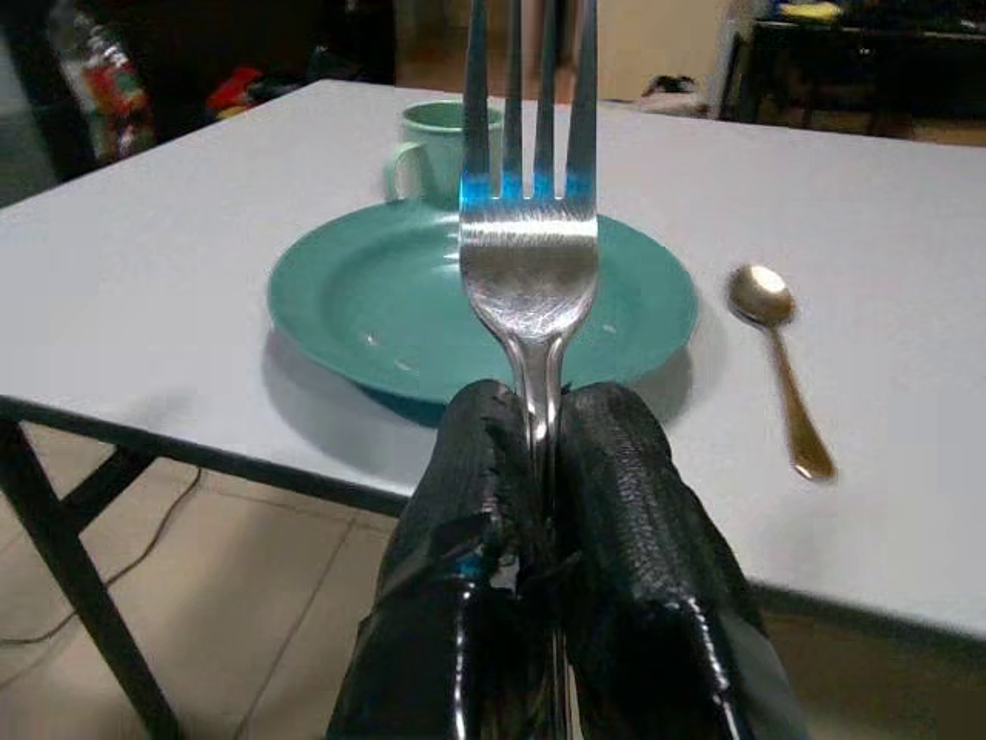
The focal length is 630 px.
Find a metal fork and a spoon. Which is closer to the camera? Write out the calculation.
Metal fork: at (529, 253), depth ≈ 11.8 cm
Spoon: at (761, 299), depth ≈ 34.1 cm
Depths: 11.8 < 34.1
Closer: metal fork
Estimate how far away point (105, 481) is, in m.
0.557
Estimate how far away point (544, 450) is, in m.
0.092
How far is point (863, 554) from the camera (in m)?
0.226
